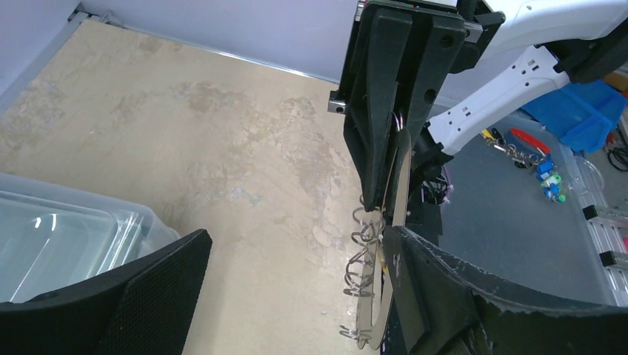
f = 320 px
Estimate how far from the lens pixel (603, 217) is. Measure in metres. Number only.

0.738

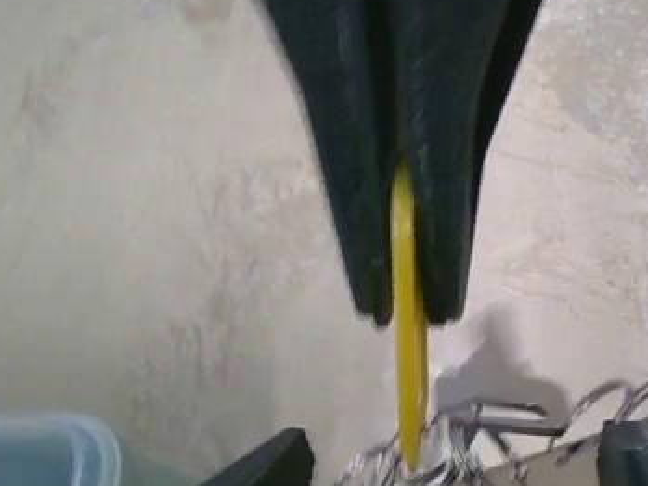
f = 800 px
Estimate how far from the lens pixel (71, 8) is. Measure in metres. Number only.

0.633

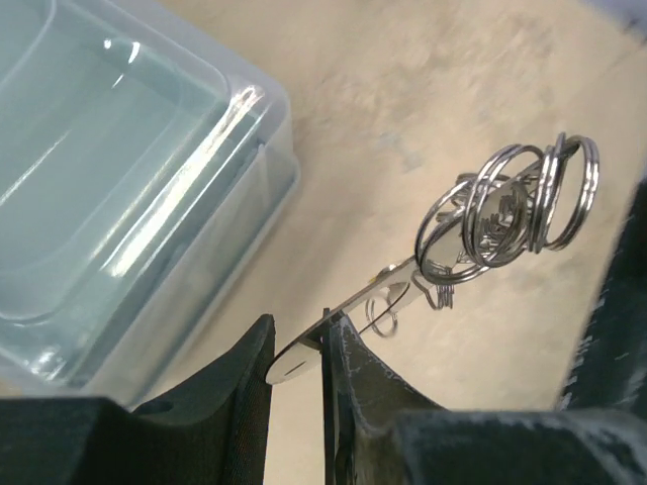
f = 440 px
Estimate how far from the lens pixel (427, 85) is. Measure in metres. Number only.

0.504

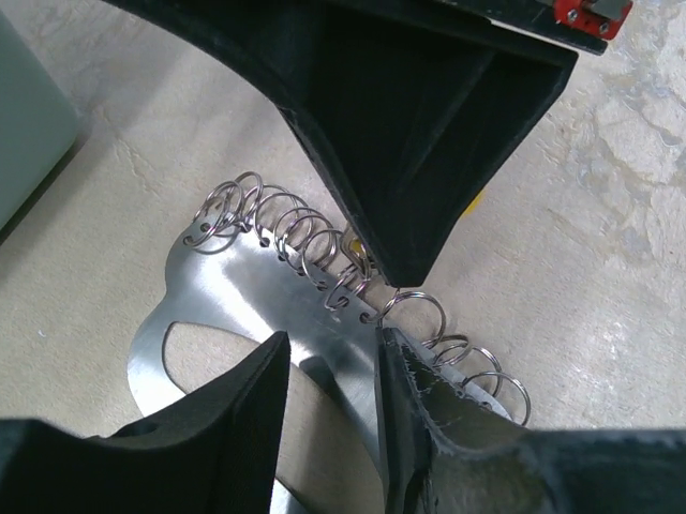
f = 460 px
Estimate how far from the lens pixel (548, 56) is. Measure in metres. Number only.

0.096

